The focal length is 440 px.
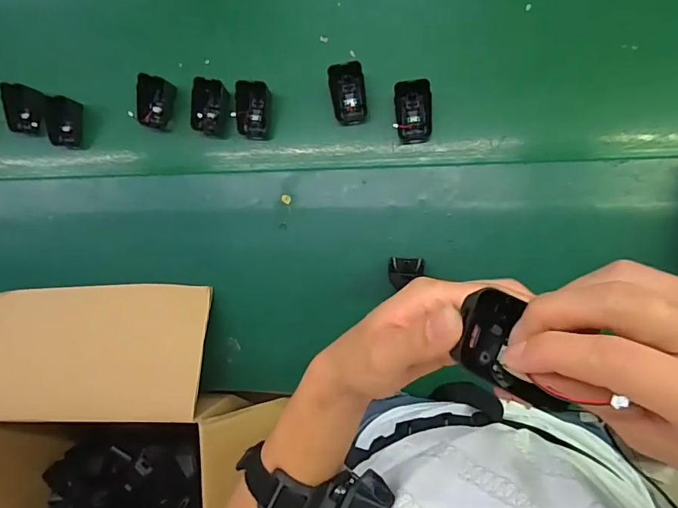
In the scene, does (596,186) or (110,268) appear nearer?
(596,186)

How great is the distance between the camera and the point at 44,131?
64.6 cm

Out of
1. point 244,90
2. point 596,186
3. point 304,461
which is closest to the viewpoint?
point 304,461

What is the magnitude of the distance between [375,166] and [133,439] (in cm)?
60.3

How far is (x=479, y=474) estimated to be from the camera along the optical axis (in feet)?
1.07

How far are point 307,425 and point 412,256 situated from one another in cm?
31.1

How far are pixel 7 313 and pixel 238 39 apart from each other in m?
0.50

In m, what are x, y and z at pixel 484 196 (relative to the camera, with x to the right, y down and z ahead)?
(0.181, -0.071, 0.553)

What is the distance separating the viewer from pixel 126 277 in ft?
2.27

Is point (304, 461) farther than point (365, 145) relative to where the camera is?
No

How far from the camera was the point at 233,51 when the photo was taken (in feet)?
2.04

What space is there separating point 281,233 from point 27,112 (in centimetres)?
42.1

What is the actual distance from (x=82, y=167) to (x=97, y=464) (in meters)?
0.48

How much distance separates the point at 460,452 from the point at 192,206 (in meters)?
0.47

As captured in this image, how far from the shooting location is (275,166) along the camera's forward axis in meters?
0.61

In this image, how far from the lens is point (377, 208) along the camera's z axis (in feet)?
1.88

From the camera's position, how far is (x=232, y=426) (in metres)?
0.54

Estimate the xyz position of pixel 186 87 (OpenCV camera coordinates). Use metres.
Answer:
(-0.215, -0.236, 0.627)

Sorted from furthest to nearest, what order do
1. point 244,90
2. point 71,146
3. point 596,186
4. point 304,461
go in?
point 71,146 → point 244,90 → point 596,186 → point 304,461

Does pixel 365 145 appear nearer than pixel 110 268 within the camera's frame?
Yes

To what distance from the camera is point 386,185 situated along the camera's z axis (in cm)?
57.6

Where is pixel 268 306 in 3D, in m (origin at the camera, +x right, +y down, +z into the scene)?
(-0.095, 0.070, 0.600)

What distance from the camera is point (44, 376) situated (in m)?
0.62
